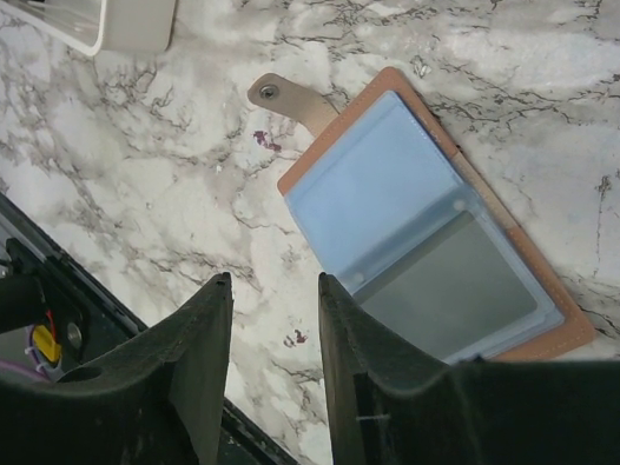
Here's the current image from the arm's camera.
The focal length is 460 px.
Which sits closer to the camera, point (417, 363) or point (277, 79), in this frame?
Point (417, 363).

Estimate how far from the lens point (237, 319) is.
34.6 cm.

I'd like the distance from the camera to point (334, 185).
26.1 cm.

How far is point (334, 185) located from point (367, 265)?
4.8 cm.

